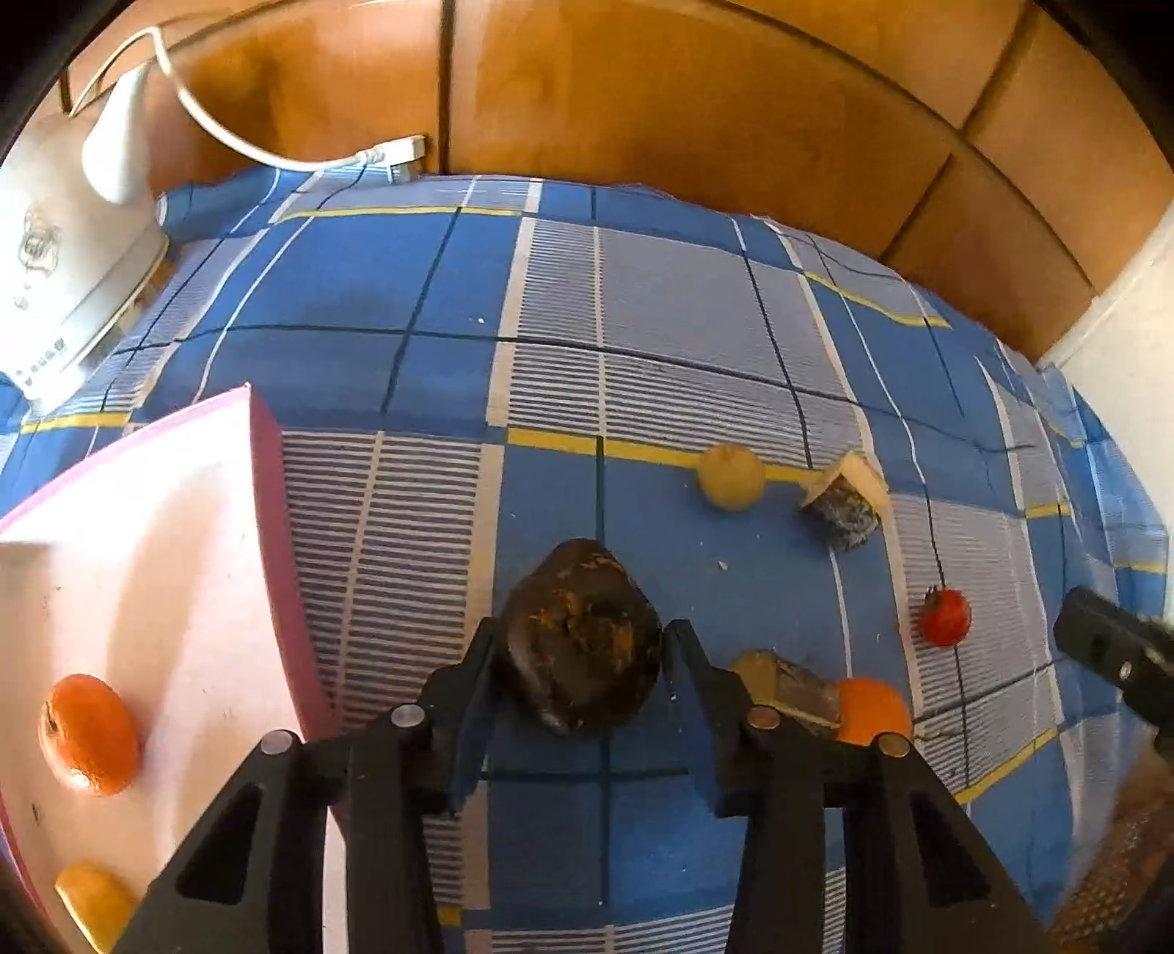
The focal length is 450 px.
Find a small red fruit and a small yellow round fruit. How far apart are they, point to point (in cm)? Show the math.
Small red fruit: at (943, 624), depth ~ 14.0 cm
Small yellow round fruit: at (731, 475), depth ~ 14.8 cm
Gap in the image plane ~ 11.7 cm
Depth gap = 14.8 - 14.0 = 0.8 cm
Total distance = sqrt(gap in the image plane**2 + depth gap**2) = sqrt(11.7**2 + 0.8**2) = 11.7 cm
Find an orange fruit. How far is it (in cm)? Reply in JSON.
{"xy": [874, 707], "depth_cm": 10.3}
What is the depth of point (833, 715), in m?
0.101
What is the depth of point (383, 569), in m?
0.128
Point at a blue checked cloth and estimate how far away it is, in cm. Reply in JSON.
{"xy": [491, 372], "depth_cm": 16.5}
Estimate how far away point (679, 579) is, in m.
0.146
